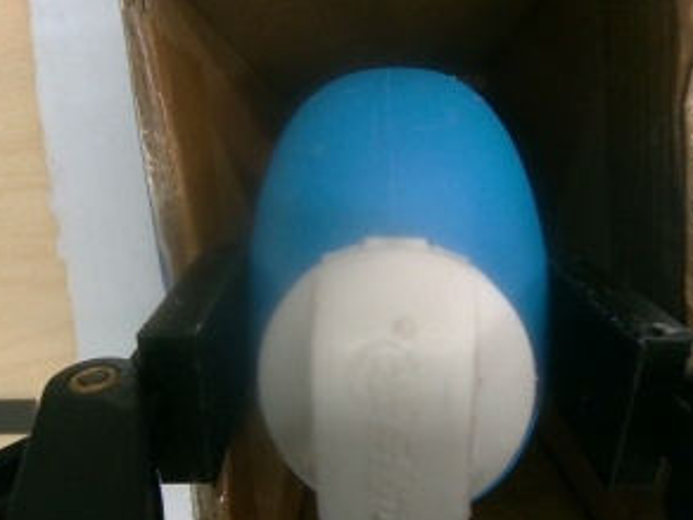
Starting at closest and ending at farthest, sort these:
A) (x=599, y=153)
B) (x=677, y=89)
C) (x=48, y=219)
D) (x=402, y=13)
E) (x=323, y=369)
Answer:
(x=323, y=369)
(x=677, y=89)
(x=599, y=153)
(x=402, y=13)
(x=48, y=219)

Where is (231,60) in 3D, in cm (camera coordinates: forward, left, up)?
(14.4, 3.2, 5.6)

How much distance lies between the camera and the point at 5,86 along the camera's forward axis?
282 mm

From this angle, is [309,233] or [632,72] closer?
[309,233]

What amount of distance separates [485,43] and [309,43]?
2.68 inches

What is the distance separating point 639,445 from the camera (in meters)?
0.072

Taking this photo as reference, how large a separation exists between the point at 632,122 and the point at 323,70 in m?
0.109

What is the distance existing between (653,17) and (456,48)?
99 mm

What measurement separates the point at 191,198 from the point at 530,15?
0.407ft

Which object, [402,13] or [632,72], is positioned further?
[402,13]

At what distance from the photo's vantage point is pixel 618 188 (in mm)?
116

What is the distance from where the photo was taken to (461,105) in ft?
0.287

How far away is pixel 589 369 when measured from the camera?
0.080 m

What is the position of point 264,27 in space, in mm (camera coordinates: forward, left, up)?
(140, 22, 63)

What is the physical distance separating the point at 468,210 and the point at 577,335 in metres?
0.027

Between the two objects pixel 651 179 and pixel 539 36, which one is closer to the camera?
pixel 651 179

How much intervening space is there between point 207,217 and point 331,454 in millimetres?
51

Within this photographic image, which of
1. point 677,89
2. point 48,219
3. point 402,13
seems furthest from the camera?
point 48,219

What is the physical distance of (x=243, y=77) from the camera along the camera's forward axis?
154 millimetres

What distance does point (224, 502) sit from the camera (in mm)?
89

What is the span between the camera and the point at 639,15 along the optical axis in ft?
0.328

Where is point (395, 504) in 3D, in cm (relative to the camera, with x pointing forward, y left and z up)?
(6.3, -0.6, -3.0)

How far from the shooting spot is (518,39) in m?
0.175
